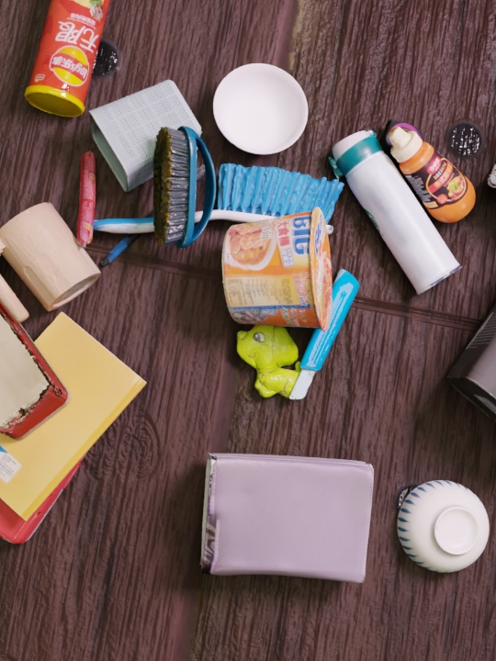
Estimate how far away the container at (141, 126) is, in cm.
104.6
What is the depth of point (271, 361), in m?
1.051
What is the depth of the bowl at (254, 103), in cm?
108.3
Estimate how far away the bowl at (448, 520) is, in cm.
106.2
